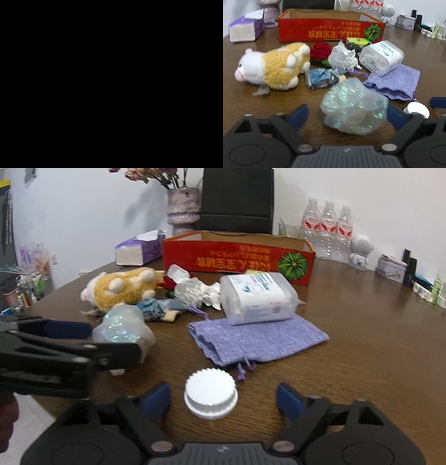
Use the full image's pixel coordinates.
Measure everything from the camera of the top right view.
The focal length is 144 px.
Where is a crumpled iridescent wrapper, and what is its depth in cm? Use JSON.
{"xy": [354, 108], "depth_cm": 13.2}
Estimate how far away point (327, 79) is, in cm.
22.7
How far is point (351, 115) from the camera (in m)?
0.131
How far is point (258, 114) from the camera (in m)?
0.160
